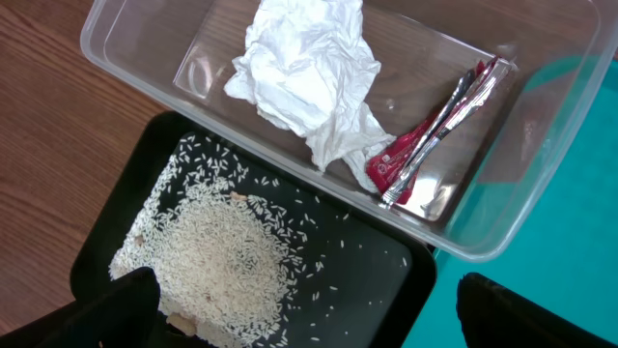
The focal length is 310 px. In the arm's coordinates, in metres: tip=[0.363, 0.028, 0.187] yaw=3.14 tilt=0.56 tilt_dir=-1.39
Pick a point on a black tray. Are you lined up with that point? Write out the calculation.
Black tray: pixel (387, 271)
Where the gripper would land: (333, 232)
Error right in the image ≈ 0.048 m
Error up in the image ≈ -0.033 m
Image right, in the arm's axes = (cos(yaw), sin(yaw)) = (cos(3.14), sin(3.14)) = (-1.000, 0.002)
Image up, in the arm's axes = (-sin(yaw), cos(yaw)) = (-0.002, -1.000)
Move = error right × image right + error up × image up = 0.048 × (-1.000, 0.002) + (-0.033) × (-0.002, -1.000) = (-0.048, 0.033) m
Target = tip + move = (0.363, 0.028) + (-0.048, 0.033) = (0.315, 0.061) m
Length of the move = √((-0.048)² + 0.033²) = 0.058 m
Lined up (within 0.02 m)? 0.058 ≥ 0.02, so no
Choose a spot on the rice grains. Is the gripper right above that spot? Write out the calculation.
Rice grains: pixel (222, 252)
Where the gripper would land: (333, 232)
Error right in the image ≈ -0.104 m
Error up in the image ≈ -0.021 m
Image right, in the arm's axes = (cos(yaw), sin(yaw)) = (cos(3.14), sin(3.14)) = (-1.000, 0.002)
Image up, in the arm's axes = (-sin(yaw), cos(yaw)) = (-0.002, -1.000)
Move = error right × image right + error up × image up = -0.104 × (-1.000, 0.002) + (-0.021) × (-0.002, -1.000) = (0.104, 0.021) m
Target = tip + move = (0.363, 0.028) + (0.104, 0.021) = (0.467, 0.049) m
Length of the move = √(0.104² + 0.021²) = 0.106 m
Lined up (within 0.02 m)? 0.106 ≥ 0.02, so no
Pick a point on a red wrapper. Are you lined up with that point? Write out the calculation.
Red wrapper: pixel (424, 145)
Where the gripper would land: (333, 232)
Error right in the image ≈ 0.073 m
Error up in the image ≈ 0.071 m
Image right, in the arm's axes = (cos(yaw), sin(yaw)) = (cos(3.14), sin(3.14)) = (-1.000, 0.002)
Image up, in the arm's axes = (-sin(yaw), cos(yaw)) = (-0.002, -1.000)
Move = error right × image right + error up × image up = 0.073 × (-1.000, 0.002) + 0.071 × (-0.002, -1.000) = (-0.073, -0.071) m
Target = tip + move = (0.363, 0.028) + (-0.073, -0.071) = (0.290, -0.043) m
Length of the move = √((-0.073)² + (-0.071)²) = 0.102 m
Lined up (within 0.02 m)? 0.102 ≥ 0.02, so no
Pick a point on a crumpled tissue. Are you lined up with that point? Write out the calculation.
Crumpled tissue: pixel (309, 78)
Where the gripper would land: (333, 232)
Error right in the image ≈ -0.019 m
Error up in the image ≈ 0.131 m
Image right, in the arm's axes = (cos(yaw), sin(yaw)) = (cos(3.14), sin(3.14)) = (-1.000, 0.002)
Image up, in the arm's axes = (-sin(yaw), cos(yaw)) = (-0.002, -1.000)
Move = error right × image right + error up × image up = -0.019 × (-1.000, 0.002) + 0.131 × (-0.002, -1.000) = (0.019, -0.131) m
Target = tip + move = (0.363, 0.028) + (0.019, -0.131) = (0.382, -0.103) m
Length of the move = √(0.019² + (-0.131)²) = 0.132 m
Lined up (within 0.02 m)? 0.132 ≥ 0.02, so no
